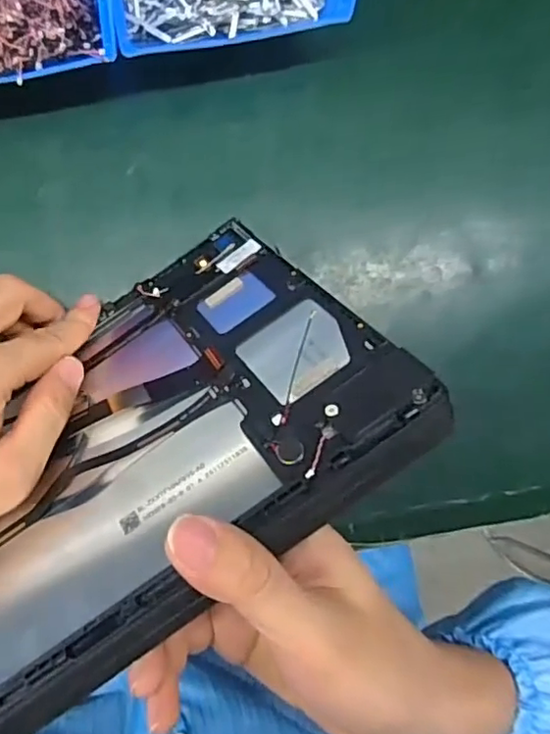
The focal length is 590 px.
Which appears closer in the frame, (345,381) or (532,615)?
(345,381)

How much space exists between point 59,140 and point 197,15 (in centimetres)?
10.0

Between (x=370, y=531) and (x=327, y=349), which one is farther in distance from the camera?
(x=370, y=531)

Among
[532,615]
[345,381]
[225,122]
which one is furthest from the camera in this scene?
[225,122]

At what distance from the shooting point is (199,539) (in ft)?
0.649

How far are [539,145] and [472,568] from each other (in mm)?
939

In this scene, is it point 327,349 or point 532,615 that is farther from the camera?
point 532,615

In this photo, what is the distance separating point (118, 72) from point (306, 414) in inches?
8.71

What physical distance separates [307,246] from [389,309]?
5.9 centimetres

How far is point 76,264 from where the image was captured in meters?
0.316

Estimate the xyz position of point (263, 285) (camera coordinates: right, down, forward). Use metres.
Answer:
(-0.009, -0.039, 0.281)

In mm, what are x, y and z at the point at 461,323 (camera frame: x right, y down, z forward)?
(98, -26, 361)

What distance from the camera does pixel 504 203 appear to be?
36.8 cm

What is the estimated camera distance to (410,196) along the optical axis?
0.358 m

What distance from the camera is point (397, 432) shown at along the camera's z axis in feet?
0.734

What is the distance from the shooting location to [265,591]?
0.196 meters

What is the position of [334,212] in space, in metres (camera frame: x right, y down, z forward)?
(0.029, -0.090, 0.348)

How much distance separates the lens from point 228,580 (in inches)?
7.70

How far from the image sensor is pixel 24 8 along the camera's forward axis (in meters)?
0.277

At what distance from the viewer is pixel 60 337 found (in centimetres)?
26.5

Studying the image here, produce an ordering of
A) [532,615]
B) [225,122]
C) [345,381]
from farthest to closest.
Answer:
[225,122]
[532,615]
[345,381]

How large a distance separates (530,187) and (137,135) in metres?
0.227
